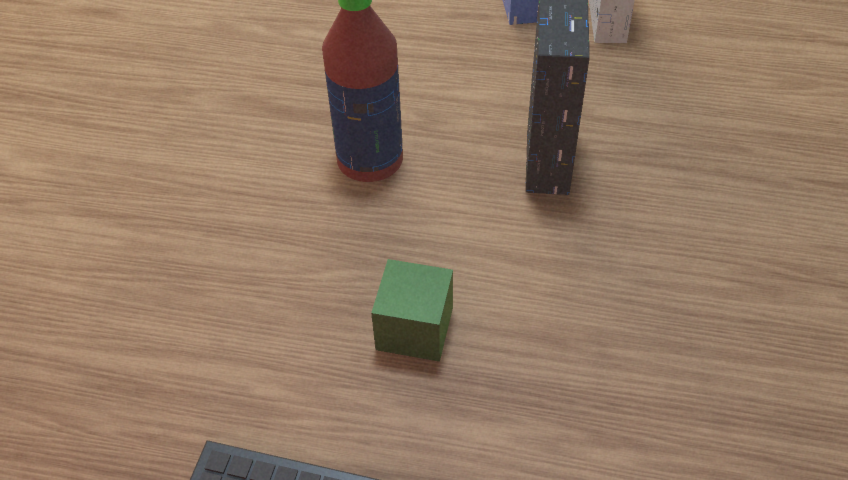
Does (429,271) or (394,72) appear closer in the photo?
(429,271)

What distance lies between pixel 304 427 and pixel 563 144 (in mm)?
353

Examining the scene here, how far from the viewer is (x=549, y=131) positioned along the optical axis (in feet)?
2.903

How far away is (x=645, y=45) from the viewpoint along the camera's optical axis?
1092mm

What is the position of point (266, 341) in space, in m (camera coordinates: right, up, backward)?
(-0.141, -0.091, -0.850)

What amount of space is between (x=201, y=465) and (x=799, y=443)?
1.591 feet

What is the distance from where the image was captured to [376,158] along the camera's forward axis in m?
0.943

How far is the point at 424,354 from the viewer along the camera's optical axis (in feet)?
2.721

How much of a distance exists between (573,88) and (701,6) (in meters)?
0.382

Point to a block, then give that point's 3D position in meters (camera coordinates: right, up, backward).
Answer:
[413,309], at (-0.009, -0.058, -0.798)

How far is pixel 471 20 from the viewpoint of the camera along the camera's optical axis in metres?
1.127

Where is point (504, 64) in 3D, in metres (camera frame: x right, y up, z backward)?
(0.091, 0.199, -1.077)

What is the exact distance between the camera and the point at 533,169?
0.927 m

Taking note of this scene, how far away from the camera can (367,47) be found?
84.6cm

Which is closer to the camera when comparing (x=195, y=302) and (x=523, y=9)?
(x=195, y=302)

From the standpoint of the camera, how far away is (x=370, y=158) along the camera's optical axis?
3.089 ft

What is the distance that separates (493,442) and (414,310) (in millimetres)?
127
